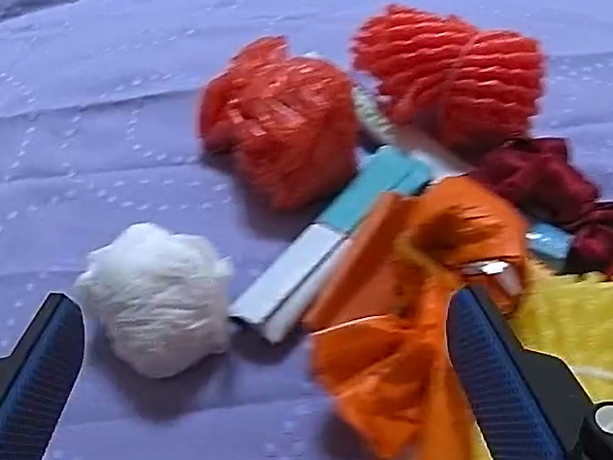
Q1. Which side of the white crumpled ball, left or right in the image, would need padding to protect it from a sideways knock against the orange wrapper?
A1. right

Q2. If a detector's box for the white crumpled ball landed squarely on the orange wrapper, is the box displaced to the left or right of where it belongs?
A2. right

